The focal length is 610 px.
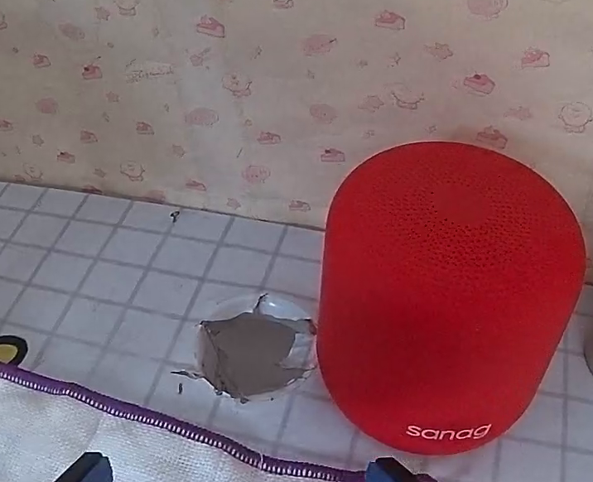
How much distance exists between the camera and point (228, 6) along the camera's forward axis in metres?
0.20

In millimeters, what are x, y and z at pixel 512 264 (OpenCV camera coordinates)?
(56, 5, 152)

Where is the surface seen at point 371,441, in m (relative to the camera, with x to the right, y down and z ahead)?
(0.026, 0.066, 0.198)

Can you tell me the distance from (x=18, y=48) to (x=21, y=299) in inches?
4.33

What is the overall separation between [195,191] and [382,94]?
0.341ft

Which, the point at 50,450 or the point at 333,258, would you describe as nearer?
the point at 333,258

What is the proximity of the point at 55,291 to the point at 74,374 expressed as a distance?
0.05 metres

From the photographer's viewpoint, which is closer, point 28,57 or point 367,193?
point 367,193

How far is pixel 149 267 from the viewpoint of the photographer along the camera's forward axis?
25.6 centimetres

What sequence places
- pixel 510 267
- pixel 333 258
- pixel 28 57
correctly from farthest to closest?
pixel 28 57 → pixel 333 258 → pixel 510 267

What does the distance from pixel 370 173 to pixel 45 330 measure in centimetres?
14.4

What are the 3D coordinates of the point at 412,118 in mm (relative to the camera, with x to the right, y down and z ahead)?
(42, -44, 217)

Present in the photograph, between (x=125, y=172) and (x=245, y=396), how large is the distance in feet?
0.42

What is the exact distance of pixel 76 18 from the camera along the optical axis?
0.22 meters

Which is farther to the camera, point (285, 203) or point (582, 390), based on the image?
point (285, 203)

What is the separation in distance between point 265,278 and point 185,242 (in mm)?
41

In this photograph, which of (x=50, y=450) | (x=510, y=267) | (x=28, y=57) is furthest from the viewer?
(x=28, y=57)

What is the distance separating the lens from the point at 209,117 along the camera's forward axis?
0.24m

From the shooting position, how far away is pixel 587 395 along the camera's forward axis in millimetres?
209

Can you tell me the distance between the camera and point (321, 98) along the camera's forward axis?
0.22 metres

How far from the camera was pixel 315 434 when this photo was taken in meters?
0.20

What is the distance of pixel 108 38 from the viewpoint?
0.23m

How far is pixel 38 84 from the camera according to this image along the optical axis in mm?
253
